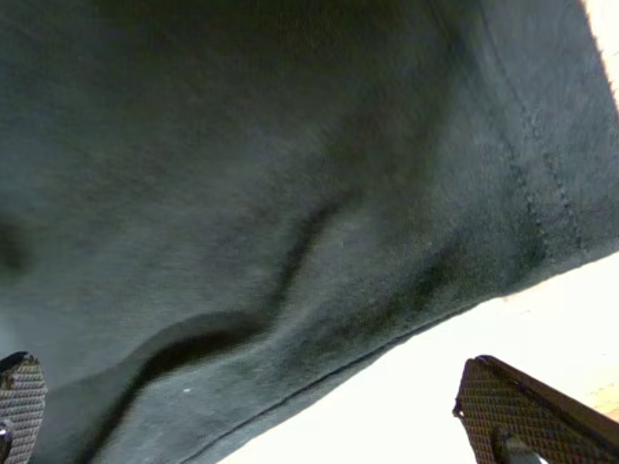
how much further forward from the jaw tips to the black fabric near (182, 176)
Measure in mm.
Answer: Around 22 millimeters forward.
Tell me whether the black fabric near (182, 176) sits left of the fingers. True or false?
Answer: True.
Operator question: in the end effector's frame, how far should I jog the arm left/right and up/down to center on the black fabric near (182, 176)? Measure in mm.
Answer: Go 15 millimeters left and 37 millimeters up.
